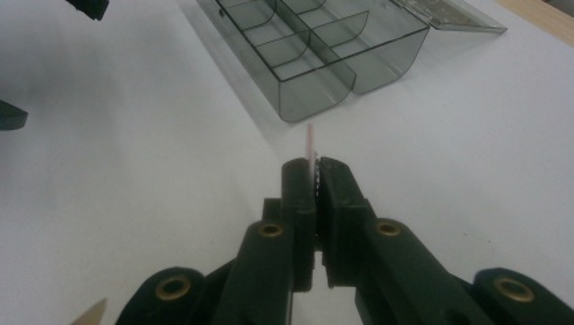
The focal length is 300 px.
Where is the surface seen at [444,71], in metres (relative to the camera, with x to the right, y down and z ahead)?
(0.136, -0.078, 0.252)

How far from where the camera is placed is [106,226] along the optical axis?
17.0cm

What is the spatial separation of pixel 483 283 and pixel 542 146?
21.4 centimetres

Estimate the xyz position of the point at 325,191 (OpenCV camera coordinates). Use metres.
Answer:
(0.011, 0.008, 0.085)

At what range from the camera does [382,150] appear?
8.01 inches

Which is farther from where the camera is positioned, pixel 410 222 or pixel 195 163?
pixel 195 163

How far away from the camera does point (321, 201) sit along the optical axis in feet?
0.292

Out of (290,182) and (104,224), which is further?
(104,224)

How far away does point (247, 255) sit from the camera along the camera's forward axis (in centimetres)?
6.2

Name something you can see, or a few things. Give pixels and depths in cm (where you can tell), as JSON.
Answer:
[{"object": "thin pink strip", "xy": [309, 144]}, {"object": "empty divided box", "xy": [318, 46], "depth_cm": 23.6}]

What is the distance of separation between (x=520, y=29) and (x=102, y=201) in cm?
39.4

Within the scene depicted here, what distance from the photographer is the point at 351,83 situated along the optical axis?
21.1 cm

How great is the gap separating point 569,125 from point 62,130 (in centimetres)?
37.3

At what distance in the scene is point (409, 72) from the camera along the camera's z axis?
0.249 metres

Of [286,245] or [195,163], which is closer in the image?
[286,245]

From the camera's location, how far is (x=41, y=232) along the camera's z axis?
168 mm

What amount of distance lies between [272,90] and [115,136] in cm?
11.7

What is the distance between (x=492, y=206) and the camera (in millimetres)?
182
